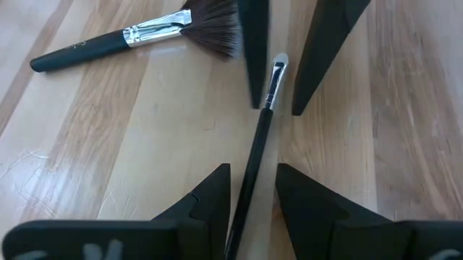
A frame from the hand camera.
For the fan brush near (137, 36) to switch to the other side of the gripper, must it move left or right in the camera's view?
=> Right
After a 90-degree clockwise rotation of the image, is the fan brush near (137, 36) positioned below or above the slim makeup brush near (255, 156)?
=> Above
